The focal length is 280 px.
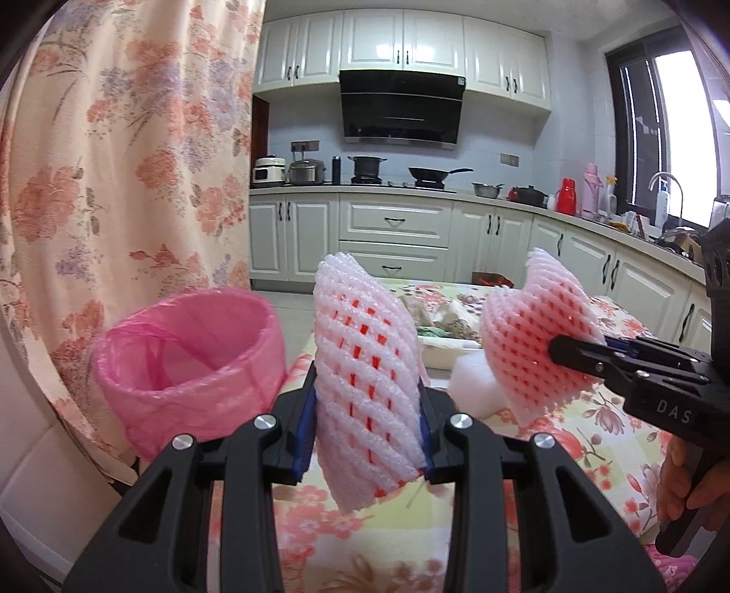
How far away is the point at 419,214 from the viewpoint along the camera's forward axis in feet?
5.69

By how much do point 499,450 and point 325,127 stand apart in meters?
2.51

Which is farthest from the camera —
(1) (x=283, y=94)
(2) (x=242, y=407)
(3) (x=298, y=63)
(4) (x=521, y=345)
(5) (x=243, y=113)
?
(1) (x=283, y=94)

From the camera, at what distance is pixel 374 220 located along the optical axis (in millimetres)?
1787

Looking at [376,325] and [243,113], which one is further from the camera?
[243,113]

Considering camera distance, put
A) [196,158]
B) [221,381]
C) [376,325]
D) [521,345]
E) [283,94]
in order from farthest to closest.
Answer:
[283,94]
[196,158]
[221,381]
[521,345]
[376,325]

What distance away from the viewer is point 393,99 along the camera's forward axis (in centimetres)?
167.3

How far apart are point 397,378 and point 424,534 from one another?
0.17 m

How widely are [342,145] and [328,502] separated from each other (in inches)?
94.46

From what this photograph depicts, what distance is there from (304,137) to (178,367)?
7.575ft

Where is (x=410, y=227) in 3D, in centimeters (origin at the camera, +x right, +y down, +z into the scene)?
(30.4, -47.3, 177.5)

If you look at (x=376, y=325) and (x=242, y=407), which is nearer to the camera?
(x=376, y=325)

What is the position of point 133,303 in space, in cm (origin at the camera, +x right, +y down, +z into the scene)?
(-39.4, 0.5, 36.4)

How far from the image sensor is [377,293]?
0.12 metres

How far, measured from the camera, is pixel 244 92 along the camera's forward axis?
546 mm

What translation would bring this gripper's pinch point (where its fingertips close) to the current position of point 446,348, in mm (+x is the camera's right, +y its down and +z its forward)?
(103, 25, 206)

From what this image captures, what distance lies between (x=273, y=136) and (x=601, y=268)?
2586 mm

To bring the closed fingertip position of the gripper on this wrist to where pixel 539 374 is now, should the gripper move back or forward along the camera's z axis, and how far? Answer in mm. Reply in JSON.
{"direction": "forward", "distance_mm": 21}

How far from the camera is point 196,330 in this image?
1.256 feet

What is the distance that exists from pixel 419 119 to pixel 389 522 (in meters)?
2.27

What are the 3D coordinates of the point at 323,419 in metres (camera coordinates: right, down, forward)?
(-0.014, 0.041, 0.089)

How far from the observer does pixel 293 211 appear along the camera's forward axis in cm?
182.3

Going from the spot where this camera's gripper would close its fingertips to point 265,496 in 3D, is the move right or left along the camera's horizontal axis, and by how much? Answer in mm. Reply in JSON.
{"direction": "left", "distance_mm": 23}

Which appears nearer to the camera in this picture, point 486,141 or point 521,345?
point 521,345

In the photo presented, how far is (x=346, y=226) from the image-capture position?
71.77 inches

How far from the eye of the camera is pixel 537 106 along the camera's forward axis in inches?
56.56

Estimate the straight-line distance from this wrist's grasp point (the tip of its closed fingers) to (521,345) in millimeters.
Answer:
102
